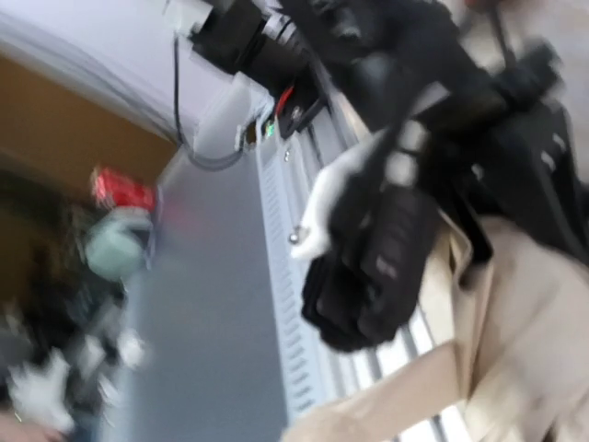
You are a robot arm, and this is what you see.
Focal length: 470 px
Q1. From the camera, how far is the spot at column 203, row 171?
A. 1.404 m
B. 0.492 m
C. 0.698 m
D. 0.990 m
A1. C

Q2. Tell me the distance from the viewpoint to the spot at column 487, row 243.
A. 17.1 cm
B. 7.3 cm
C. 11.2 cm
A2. A

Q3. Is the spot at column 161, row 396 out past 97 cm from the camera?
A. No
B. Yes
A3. A

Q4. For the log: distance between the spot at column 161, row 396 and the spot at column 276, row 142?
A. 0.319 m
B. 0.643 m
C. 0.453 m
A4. A

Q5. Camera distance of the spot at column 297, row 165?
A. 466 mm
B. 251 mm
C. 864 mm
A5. A

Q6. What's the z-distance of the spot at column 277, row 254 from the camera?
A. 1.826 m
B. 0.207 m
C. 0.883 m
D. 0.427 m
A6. D

